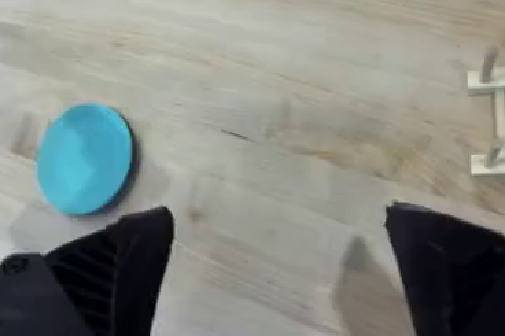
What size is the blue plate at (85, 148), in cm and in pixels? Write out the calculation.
Actual size ≈ 11.4 cm
Edges: (85, 104), (85, 213)
Size in the image = 213 - 104 = 109 px
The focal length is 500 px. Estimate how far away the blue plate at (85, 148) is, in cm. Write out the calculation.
Distance = focal length × actual size / size in the image = 500 × 11.4 / 109 = 52.3 cm
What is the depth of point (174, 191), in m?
0.478
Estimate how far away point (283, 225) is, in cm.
43.8
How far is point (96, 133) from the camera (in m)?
0.512
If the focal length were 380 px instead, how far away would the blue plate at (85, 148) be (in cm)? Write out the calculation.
Distance = focal length × actual size / size in the image = 380 × 11.4 / 109 = 39.7 cm
